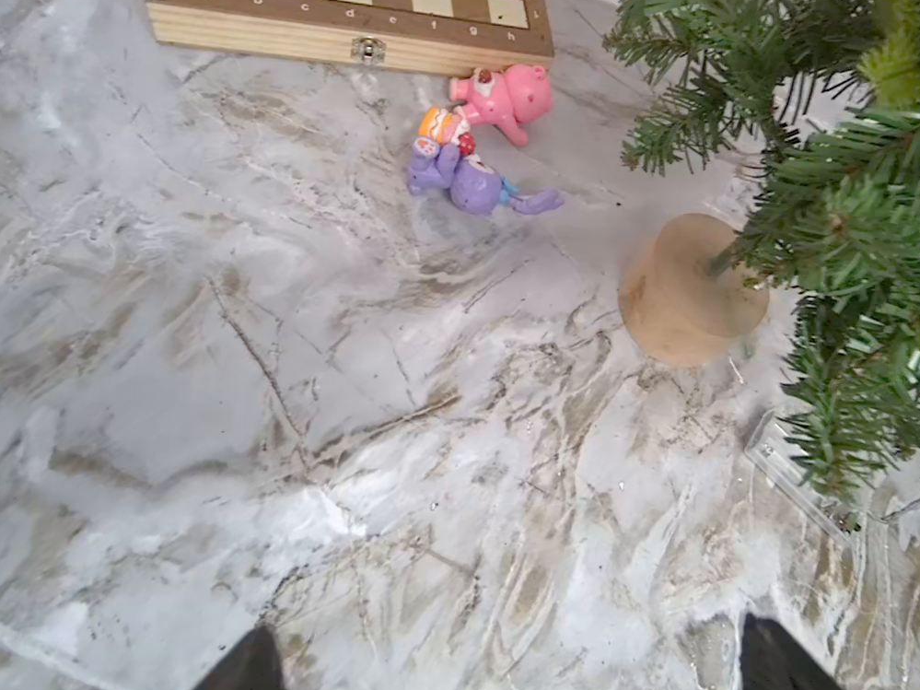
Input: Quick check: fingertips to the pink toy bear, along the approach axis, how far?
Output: 13.5 inches or so.
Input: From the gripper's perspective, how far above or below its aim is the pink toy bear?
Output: Moving 0.7 inches up aligns it.
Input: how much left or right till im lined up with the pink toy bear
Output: I'd say 0.3 inches to the left.
